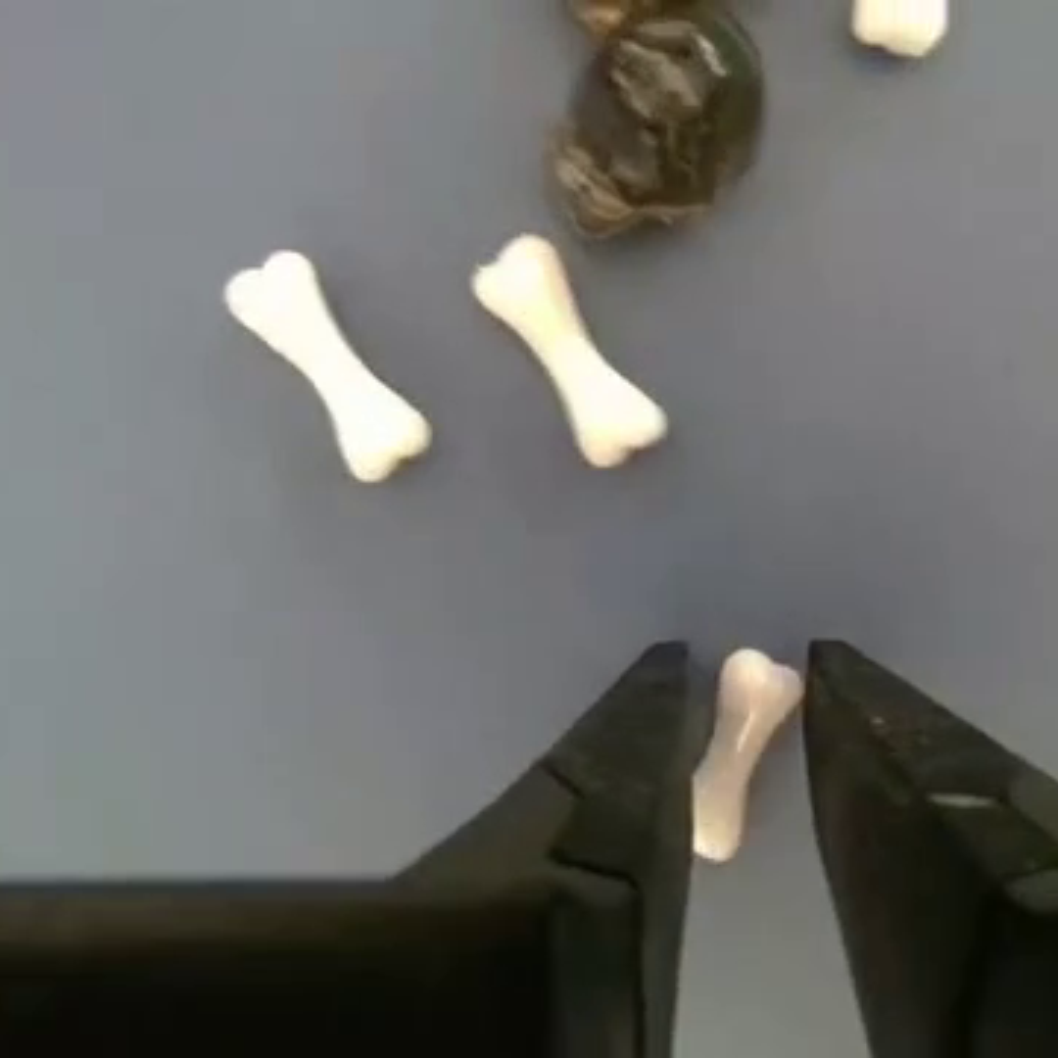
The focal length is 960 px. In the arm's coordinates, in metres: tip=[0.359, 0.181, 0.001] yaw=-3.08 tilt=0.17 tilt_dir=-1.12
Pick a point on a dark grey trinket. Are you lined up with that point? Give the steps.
Dark grey trinket: at (659, 119)
Going straight down, the gripper lands at: (755, 693)
Error right in the image ≈ -0.009 m
Error up in the image ≈ 0.059 m
Image right, in the arm's axes = (cos(yaw), sin(yaw)) = (cos(-3.08), sin(-3.08)) = (-0.998, -0.062)
Image up, in the arm's axes = (-sin(yaw), cos(yaw)) = (0.062, -0.998)
Move = error right · image right + error up · image up = -0.009 · (-0.998, -0.062) + 0.059 · (0.062, -0.998) = (0.013, -0.058) m
Target = tip + move = (0.359, 0.181) + (0.013, -0.058) = (0.372, 0.123) m
Distance to move = √(0.013² + (-0.058)²) = 0.059 m
Lined up (within 0.02 m)? 0.059 ≥ 0.02, so no
